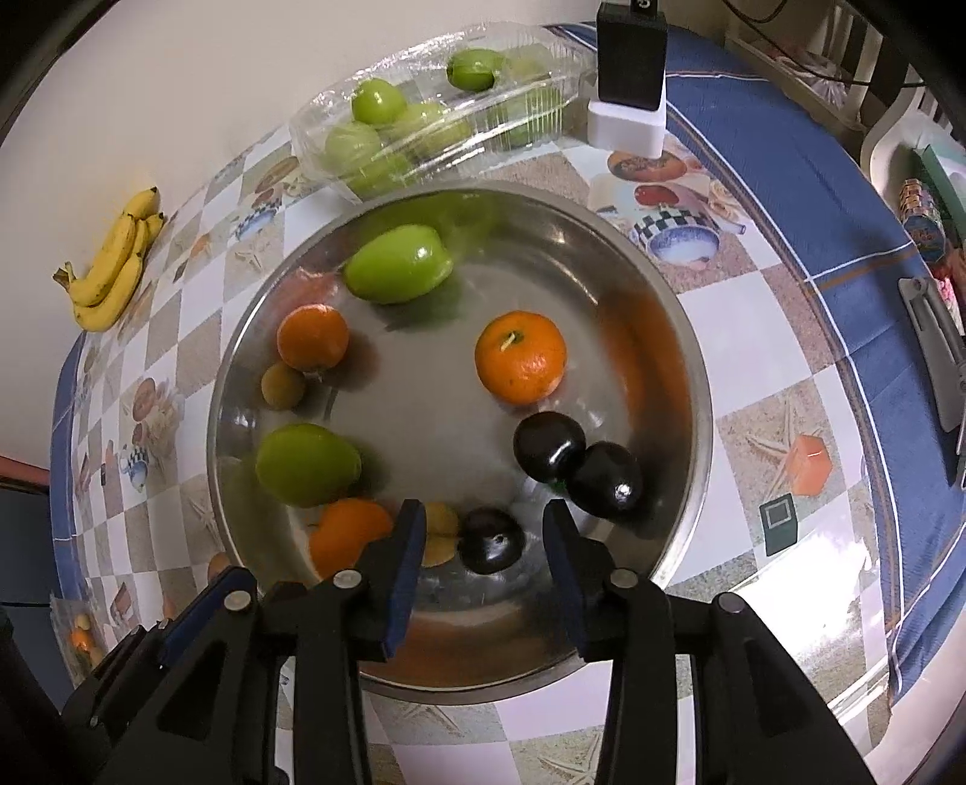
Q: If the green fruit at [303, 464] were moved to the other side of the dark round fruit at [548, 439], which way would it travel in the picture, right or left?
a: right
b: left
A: a
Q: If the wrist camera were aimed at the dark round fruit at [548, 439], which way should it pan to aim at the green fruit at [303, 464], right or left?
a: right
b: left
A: b
